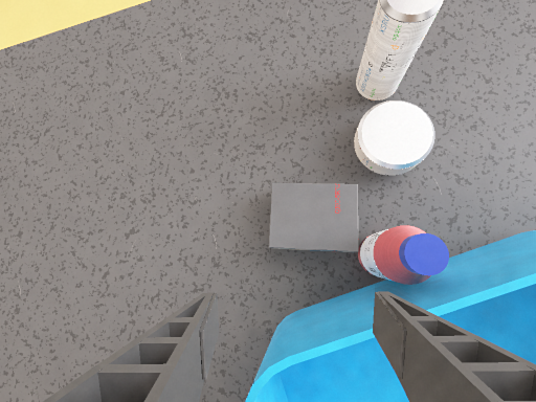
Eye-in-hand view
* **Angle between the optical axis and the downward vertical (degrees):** 13 deg
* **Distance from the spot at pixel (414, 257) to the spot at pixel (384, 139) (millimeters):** 165 millimetres
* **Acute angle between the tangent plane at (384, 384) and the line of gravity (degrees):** 90 deg
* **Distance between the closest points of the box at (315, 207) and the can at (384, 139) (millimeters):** 33 millimetres
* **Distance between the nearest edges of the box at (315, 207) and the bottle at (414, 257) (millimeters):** 5 millimetres
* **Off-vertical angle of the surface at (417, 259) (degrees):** 90 deg
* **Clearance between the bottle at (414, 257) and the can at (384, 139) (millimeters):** 71 millimetres
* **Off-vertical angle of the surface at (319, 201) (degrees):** 90 deg
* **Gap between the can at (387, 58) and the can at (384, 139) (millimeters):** 16 millimetres
